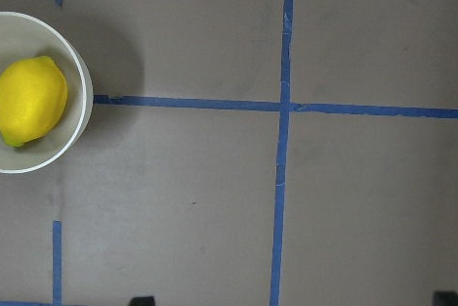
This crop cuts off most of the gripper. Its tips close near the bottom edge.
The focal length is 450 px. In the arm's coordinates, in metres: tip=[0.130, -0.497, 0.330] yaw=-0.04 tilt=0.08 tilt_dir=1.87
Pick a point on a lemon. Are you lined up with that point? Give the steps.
Lemon: at (28, 97)
Going straight down, the gripper lands at: (278, 183)
Error right in the image ~ -0.239 m
Error up in the image ~ 0.096 m
Image right, in the arm's axes = (cos(yaw), sin(yaw)) = (cos(-0.04), sin(-0.04)) = (0.999, -0.040)
Image up, in the arm's axes = (-sin(yaw), cos(yaw)) = (0.040, 0.999)
Move = error right * image right + error up * image up = -0.239 * (0.999, -0.040) + 0.096 * (0.040, 0.999) = (-0.235, 0.105) m
Target = tip + move = (0.130, -0.497) + (-0.235, 0.105) = (-0.105, -0.392) m
Length of the move = sqrt((-0.235)**2 + 0.105**2) = 0.257 m
Lined up (within 0.02 m)? 0.257 >= 0.02, so no
